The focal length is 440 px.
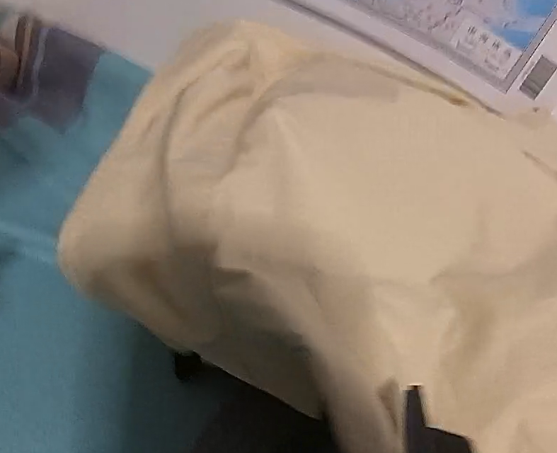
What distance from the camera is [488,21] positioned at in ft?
0.812

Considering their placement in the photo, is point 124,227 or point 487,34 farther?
point 487,34

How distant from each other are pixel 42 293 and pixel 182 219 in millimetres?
83

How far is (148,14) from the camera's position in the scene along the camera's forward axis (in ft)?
1.051

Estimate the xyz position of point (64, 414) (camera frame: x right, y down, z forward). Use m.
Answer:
(-0.073, 0.056, 0.122)

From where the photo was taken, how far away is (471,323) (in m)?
0.132

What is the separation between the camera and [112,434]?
0.125 metres

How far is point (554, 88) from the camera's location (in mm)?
246

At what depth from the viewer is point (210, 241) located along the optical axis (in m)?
0.114

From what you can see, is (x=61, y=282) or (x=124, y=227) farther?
(x=61, y=282)

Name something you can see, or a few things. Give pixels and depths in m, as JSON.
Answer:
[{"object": "cream garment", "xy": [441, 260], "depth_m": 0.145}]

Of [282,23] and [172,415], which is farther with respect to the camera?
[282,23]

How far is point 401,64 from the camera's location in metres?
0.279

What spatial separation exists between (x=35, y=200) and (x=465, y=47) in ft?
0.889

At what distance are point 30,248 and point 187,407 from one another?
3.90 inches

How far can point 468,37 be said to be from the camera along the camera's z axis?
0.842ft

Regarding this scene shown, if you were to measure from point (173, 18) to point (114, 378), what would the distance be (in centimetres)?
27.9

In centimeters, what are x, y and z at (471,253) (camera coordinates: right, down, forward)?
(7.0, 0.9, 15.1)
